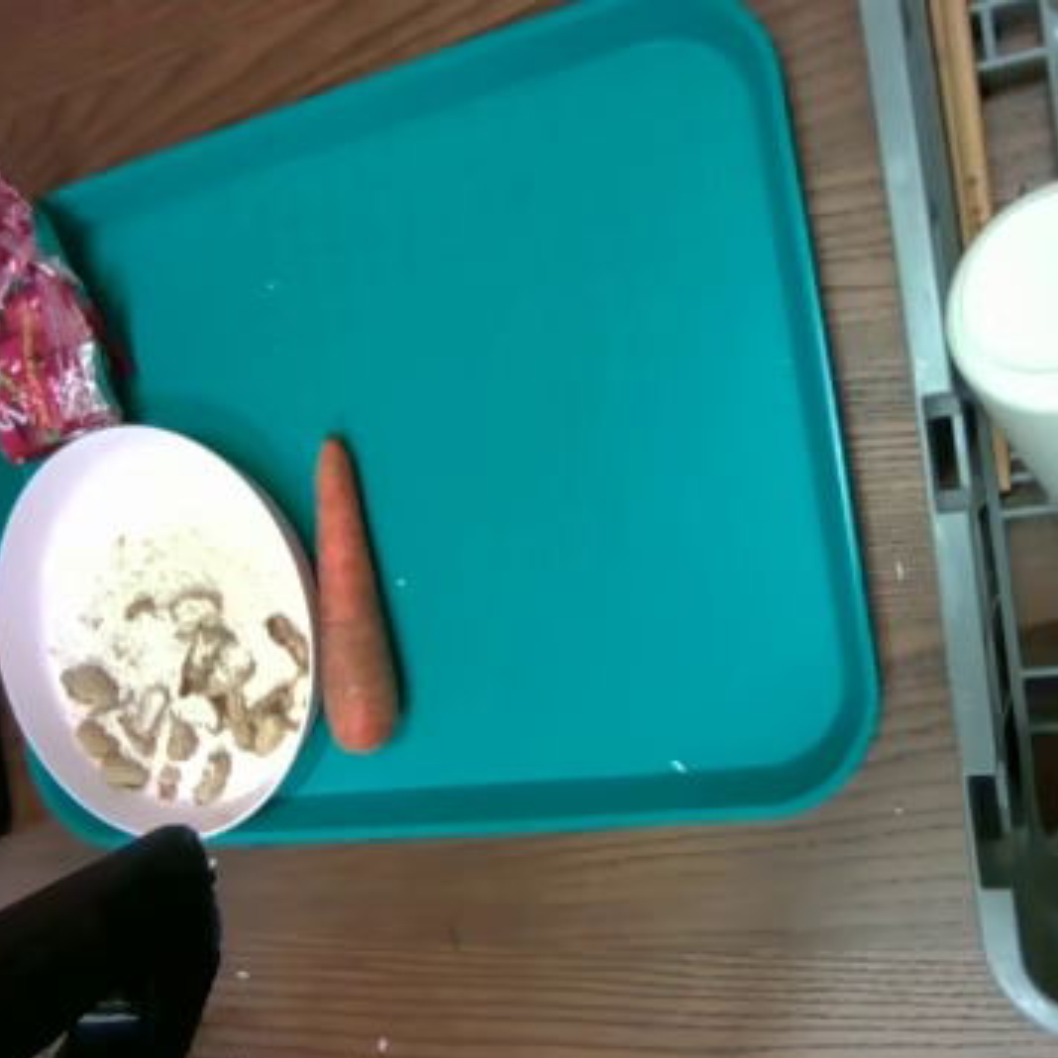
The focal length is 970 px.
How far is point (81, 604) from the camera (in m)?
0.454
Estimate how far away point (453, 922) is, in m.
0.412
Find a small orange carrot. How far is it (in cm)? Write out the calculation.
Position in the image: (358, 658)
Edges: (329, 438), (368, 750)
Size in the image = sqrt((368 - 329)**2 + (750 - 438)**2) = 314 px
Physical size ~ 12.8 cm
Distance from the camera = focal length * physical size / size in the image = 970 * 12.8 / 314 = 39.5 cm
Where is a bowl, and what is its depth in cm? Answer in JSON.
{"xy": [147, 530], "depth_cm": 43.6}
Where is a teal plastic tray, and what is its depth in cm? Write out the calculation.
Position in the image: (471, 268)
Edges: (392, 70), (606, 825)
Size in the image = sqrt((606 - 392)**2 + (825 - 70)**2) = 785 px
Physical size ~ 30.4 cm
Distance from the camera = focal length * physical size / size in the image = 970 * 30.4 / 785 = 37.6 cm
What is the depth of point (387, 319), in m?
0.397
